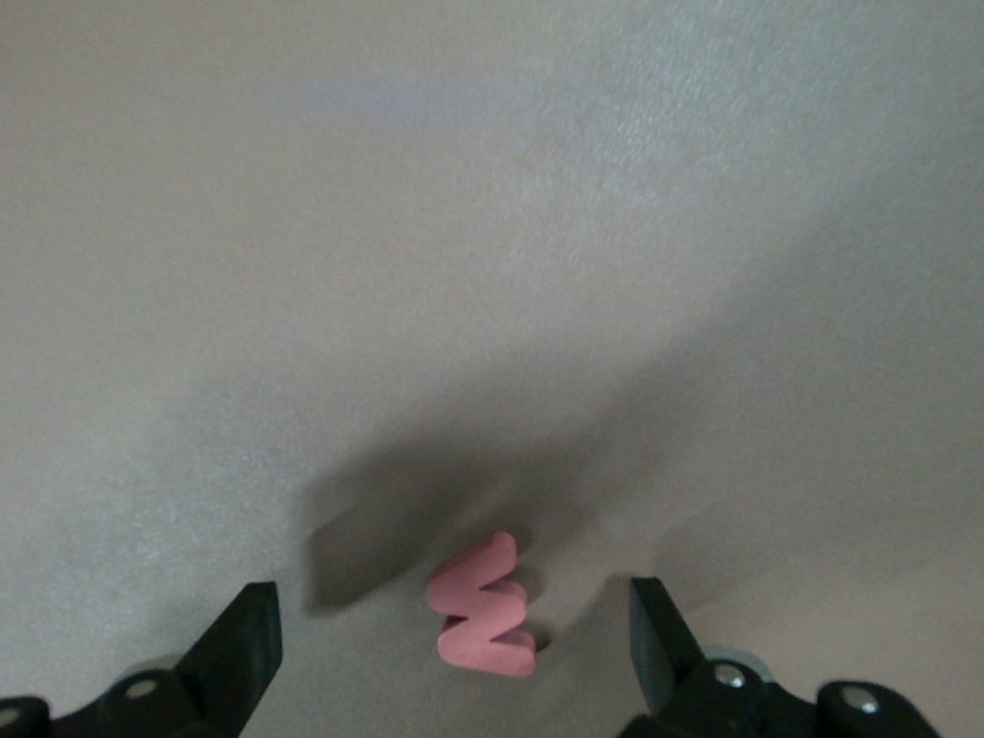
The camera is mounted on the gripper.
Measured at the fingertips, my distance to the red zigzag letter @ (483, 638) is nineteen millimetres.
